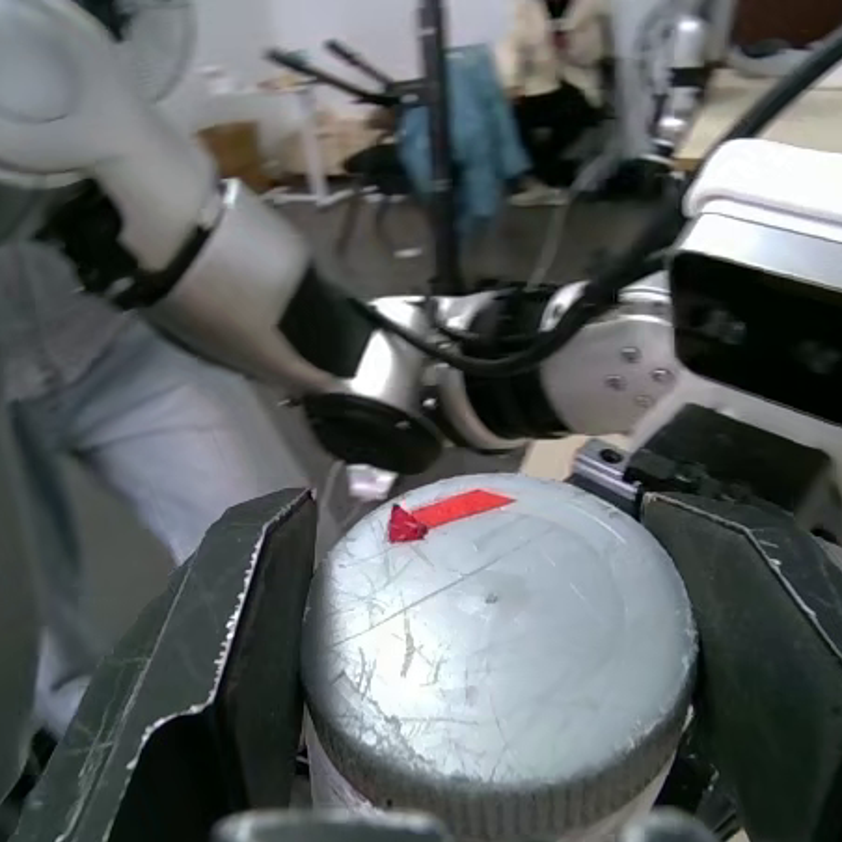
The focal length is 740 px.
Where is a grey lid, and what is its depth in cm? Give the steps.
Location: (500, 662)
Edge pixels: (302, 657), (693, 657)
Size in the image = 693 − 302 = 391 px
Real size ≈ 4.2 cm
Depth = focal length × real size / size in the image = 740 × 4.2 / 391 = 7.9 cm
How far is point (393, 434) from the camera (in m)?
0.351
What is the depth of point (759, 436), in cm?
15.2
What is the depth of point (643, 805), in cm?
7.7
